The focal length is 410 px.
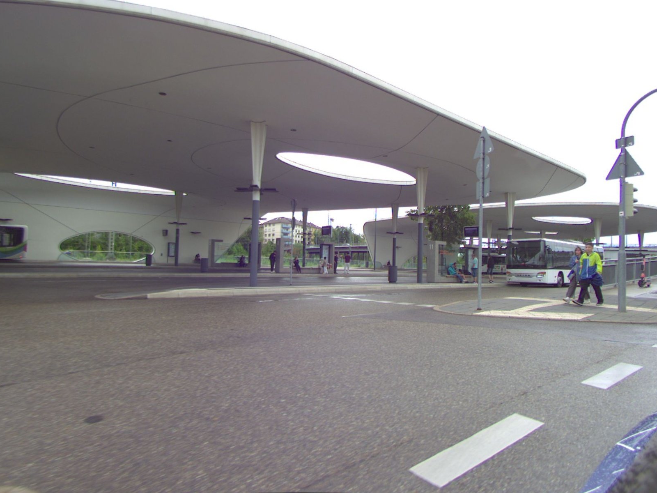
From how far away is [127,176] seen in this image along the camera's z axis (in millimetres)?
28941

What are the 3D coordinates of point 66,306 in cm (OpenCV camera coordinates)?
(-638, 141, 954)

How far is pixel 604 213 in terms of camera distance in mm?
44800

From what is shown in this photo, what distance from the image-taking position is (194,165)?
2508 cm

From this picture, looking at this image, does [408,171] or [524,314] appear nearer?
[524,314]

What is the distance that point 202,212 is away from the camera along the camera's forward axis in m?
47.6

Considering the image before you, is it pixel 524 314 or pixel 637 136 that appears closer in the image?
pixel 524 314

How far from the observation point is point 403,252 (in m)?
73.8

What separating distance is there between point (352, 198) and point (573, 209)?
78.5 feet

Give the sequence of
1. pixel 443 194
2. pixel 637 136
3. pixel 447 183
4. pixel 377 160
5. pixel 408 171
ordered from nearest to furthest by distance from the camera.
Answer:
pixel 637 136 < pixel 377 160 < pixel 408 171 < pixel 447 183 < pixel 443 194

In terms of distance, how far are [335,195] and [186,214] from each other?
66.0 feet

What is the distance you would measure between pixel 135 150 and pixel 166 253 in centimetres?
2528

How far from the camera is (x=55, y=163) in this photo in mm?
25279

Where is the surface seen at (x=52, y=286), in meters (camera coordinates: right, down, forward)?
(-10.08, 1.40, 14.28)

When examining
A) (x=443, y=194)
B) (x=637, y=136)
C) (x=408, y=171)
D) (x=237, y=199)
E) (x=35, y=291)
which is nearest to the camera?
(x=637, y=136)

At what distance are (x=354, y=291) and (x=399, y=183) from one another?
18027 mm

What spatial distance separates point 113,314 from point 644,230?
70.7 m

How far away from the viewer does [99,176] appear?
29.5 meters

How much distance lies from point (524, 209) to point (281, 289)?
124 ft

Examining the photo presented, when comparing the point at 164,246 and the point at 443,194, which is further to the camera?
the point at 164,246

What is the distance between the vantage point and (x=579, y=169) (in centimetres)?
2797

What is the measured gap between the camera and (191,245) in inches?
1857

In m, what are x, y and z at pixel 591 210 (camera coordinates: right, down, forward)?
(27.08, -3.63, 43.88)
